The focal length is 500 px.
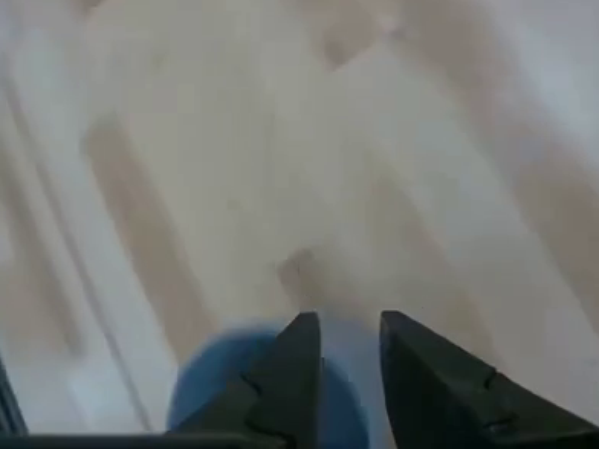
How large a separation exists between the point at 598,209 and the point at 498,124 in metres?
0.06

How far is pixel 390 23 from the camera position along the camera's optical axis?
0.899 feet

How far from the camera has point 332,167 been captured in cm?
28.0

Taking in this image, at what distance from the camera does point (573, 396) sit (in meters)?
0.23

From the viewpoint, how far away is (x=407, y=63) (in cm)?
26.9

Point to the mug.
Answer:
(343,443)

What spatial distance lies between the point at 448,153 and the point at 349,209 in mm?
60

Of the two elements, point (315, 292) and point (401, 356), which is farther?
point (315, 292)

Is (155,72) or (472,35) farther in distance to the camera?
(155,72)

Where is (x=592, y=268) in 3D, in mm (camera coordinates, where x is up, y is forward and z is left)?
(-20, 228, -136)

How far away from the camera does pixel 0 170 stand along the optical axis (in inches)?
15.12

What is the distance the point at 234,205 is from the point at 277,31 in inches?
4.19

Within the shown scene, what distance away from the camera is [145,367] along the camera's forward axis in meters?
0.32

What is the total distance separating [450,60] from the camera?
261 millimetres

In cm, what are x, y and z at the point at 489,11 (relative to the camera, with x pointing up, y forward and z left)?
(10.8, 25.6, -9.7)

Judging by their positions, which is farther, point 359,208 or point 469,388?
point 359,208

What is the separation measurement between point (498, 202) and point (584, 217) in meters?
0.04

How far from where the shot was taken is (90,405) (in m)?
0.33
